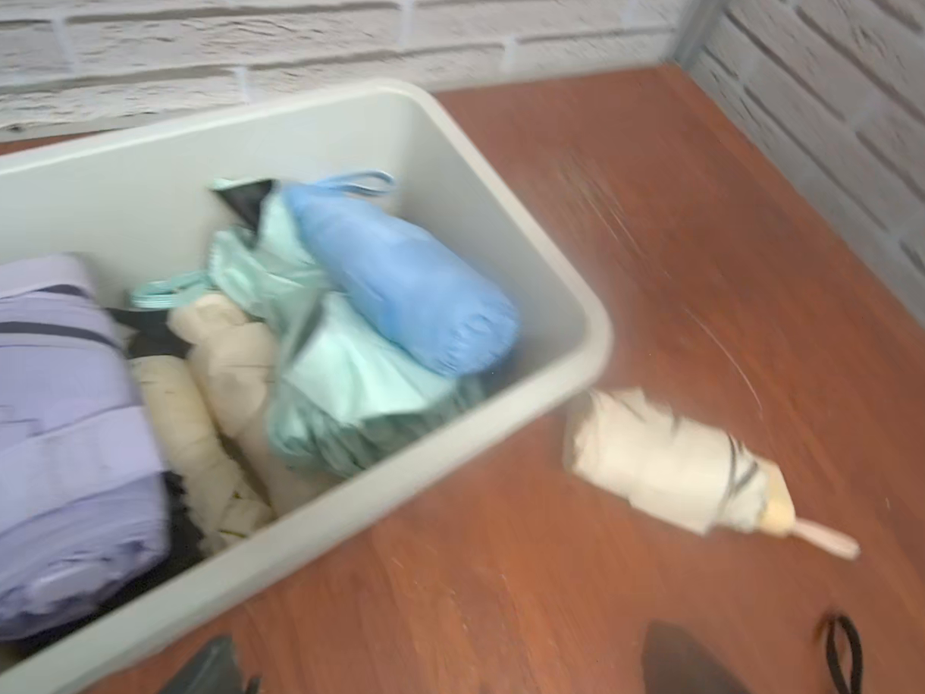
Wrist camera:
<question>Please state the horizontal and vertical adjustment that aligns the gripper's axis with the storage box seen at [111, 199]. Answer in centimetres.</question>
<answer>left by 17.6 centimetres; up by 3.7 centimetres</answer>
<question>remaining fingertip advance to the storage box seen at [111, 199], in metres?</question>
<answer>0.207 metres</answer>
